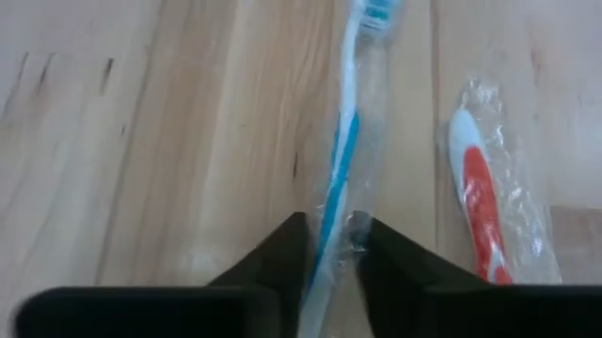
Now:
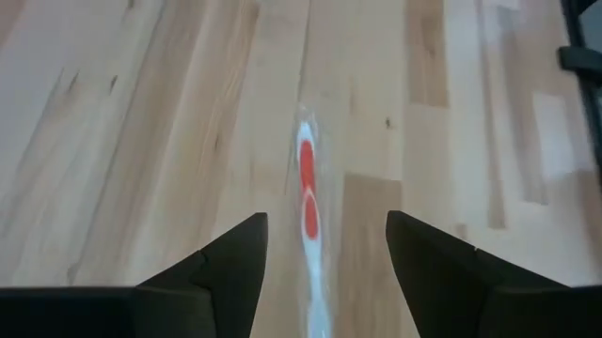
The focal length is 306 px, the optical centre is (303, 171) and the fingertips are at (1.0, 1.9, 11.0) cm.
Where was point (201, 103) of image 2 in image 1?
[261, 92]
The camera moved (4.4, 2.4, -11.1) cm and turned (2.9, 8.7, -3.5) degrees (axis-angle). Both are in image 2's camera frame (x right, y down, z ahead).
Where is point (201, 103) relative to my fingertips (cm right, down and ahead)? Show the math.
Match in image 1: (261, 92)
Lens distortion: small
Without the rotation = (261, 92) rotated by (-2.9, -8.7, 3.5) degrees = (218, 102)
Parallax in x = 218 - 201 = 17 px
Pixels from centre = 218 - 303 = -85 px
Depth = (focal length * move right - pixels from centre * move ahead) / parallax = (306 * 4.4 - (-85) * (-11.1)) / 17 = (1346.4 - 943.5) / 17 = 402.9 / 17 = 23.7 cm
Right of the camera = (x - centre x) * depth / focal length = (201 - 303) * 23.7 / 306 = -7.9 cm
Down from the camera = (y - centre y) * depth / focal length = (103 - 171) * 23.7 / 306 = -5.3 cm
From the fingertips = (right, down, depth) - fingertips = (-7.9, -5.3, 23.7) - (1.0, 1.9, 11.0) = (-8.9, -7.2, 12.7) cm
Is that point where the fingertips would close? no
